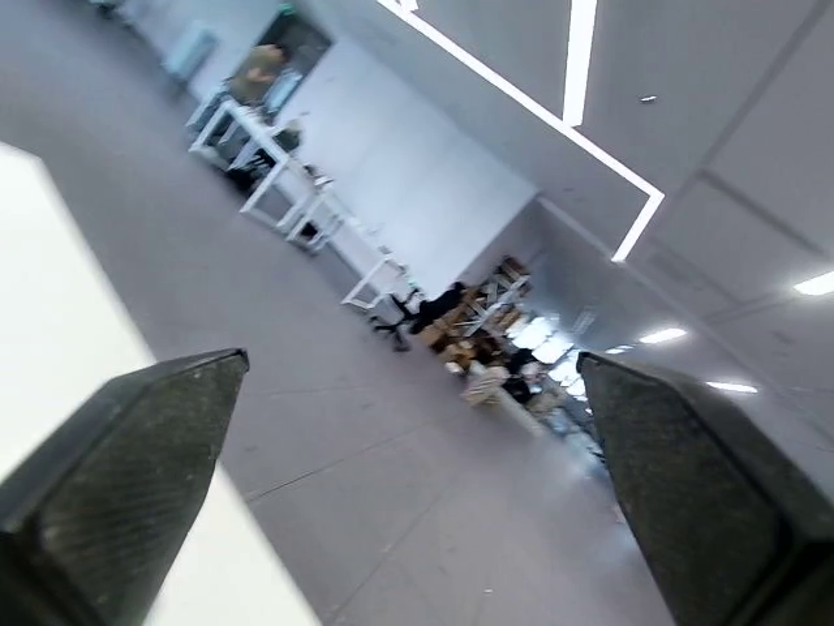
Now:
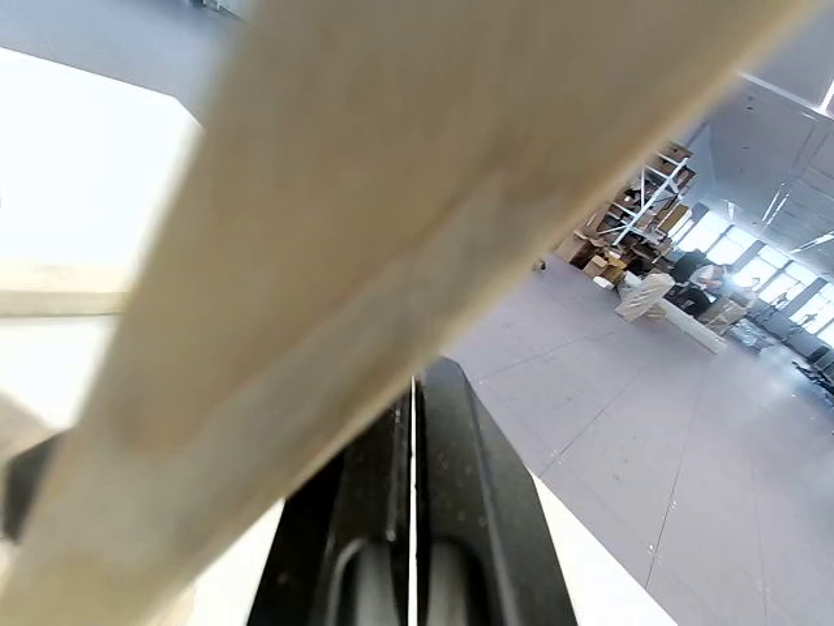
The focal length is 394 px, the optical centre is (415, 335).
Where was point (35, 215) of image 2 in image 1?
out of view
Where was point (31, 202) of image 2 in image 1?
out of view
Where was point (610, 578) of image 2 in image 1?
out of view
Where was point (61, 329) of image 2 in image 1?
out of view
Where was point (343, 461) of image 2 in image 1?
out of view
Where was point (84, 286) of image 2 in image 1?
out of view
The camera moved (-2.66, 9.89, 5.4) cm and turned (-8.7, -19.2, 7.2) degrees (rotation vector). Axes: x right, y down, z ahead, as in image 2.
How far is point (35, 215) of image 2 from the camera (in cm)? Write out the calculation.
In image 1: out of view, so can't triangulate
Depth by eye: about 30.2 cm
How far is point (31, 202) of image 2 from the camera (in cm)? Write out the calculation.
In image 1: out of view, so can't triangulate
Depth by eye: about 31.1 cm
